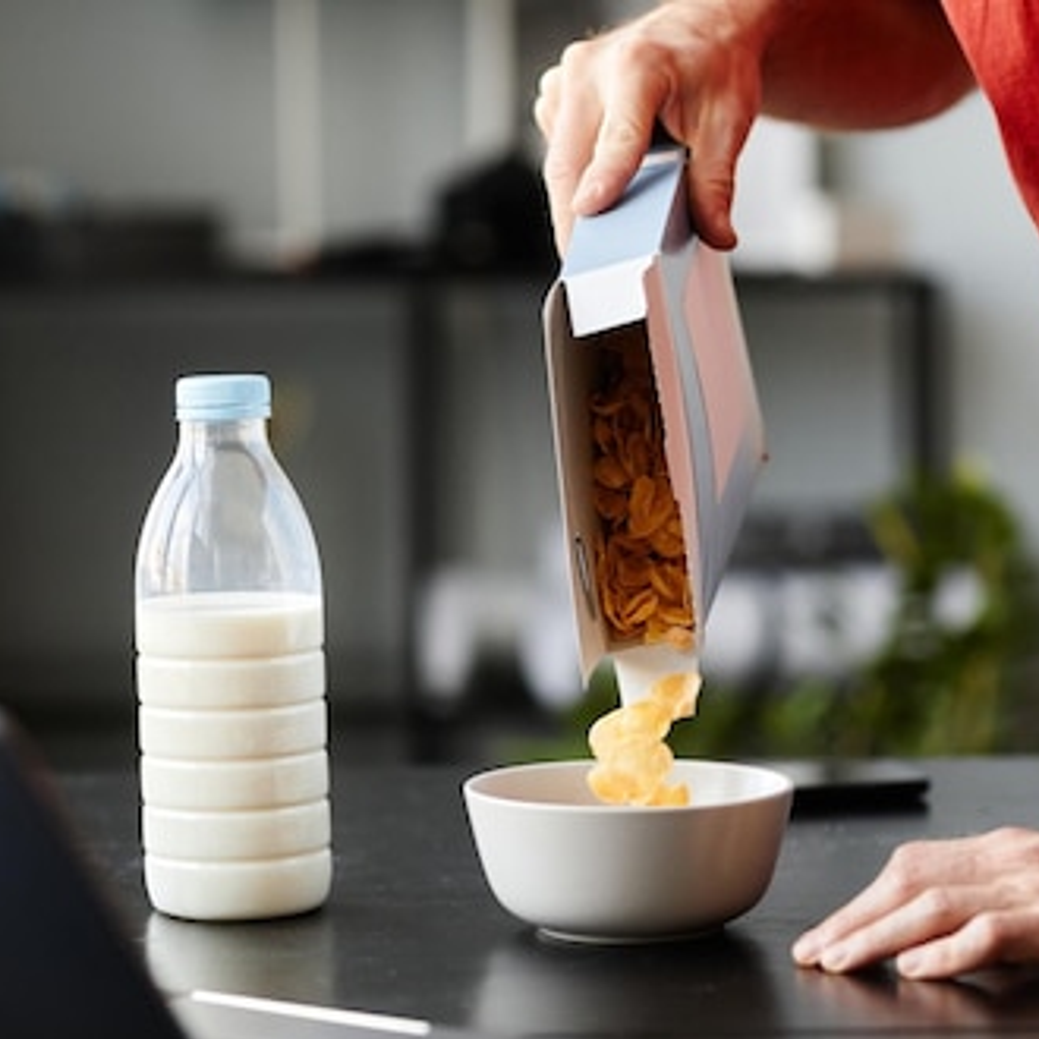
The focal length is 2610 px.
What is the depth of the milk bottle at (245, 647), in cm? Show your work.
Edge pixels: (218, 374), (238, 922)
Physical span: about 26.4 cm
Apparent span = sqrt((238 - 218)^2 + (922 - 374)^2) = 548 px
Distance = focal length * physical span / apparent span = 2610 * 26.4 / 548 = 125.7 cm
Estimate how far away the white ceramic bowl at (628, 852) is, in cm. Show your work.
Edge pixels: (467, 817), (790, 817)
Physical span: about 14.5 cm
Apparent span = 790 - 467 = 323 px
Distance = focal length * physical span / apparent span = 2610 * 14.5 / 323 = 117.2 cm
